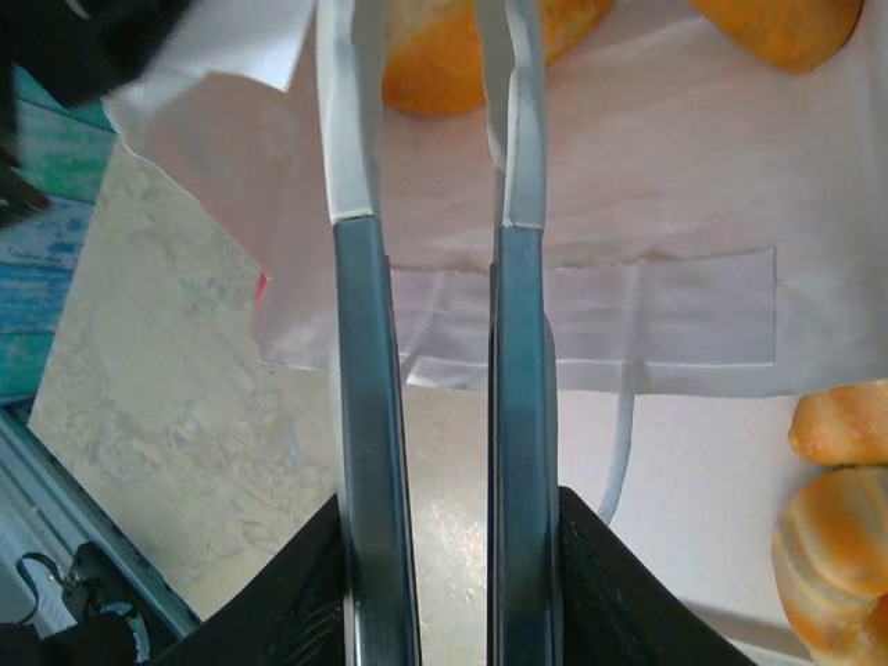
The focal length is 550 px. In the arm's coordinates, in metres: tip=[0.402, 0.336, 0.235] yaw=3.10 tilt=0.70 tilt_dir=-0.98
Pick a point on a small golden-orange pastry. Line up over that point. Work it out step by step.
Small golden-orange pastry: pixel (830, 534)
Going straight down, the gripper lands at: (452, 515)
Error right in the picture ≈ 0.079 m
Error up in the picture ≈ -0.041 m
Picture right, in the arm's axes = (cos(yaw), sin(yaw)) = (cos(3.10), sin(3.10)) = (-0.999, 0.042)
Picture up, in the arm's axes = (-sin(yaw), cos(yaw)) = (-0.042, -0.999)
Move = error right × picture right + error up × picture up = 0.079 × (-0.999, 0.042) + (-0.041) × (-0.042, -0.999) = (-0.077, 0.044) m
New position = tip + move = (0.402, 0.336) + (-0.077, 0.044) = (0.325, 0.380) m
Distance to move = √((-0.077)² + 0.044²) = 0.089 m
Lined up to begin with (within 0.02 m)? 0.089 ≥ 0.02, so no
